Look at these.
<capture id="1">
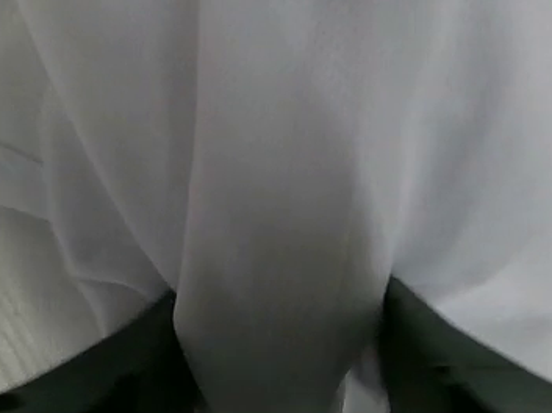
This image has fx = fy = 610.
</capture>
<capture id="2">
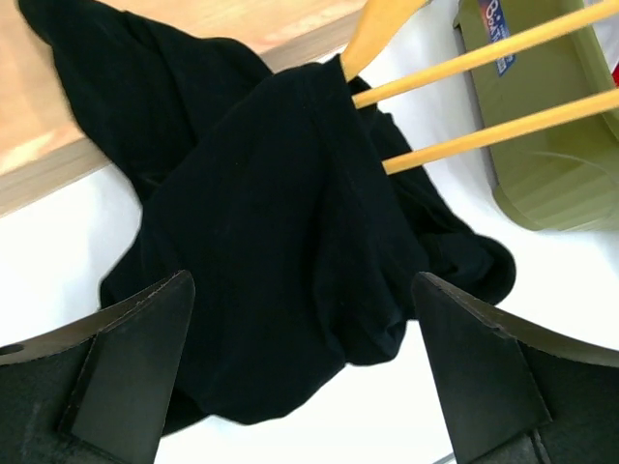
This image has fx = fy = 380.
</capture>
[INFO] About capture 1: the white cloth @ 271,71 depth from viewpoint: 10 centimetres.
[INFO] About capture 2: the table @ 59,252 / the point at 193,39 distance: 21 centimetres.
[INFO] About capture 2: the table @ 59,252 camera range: 32 centimetres.
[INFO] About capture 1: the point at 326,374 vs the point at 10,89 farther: The point at 10,89.
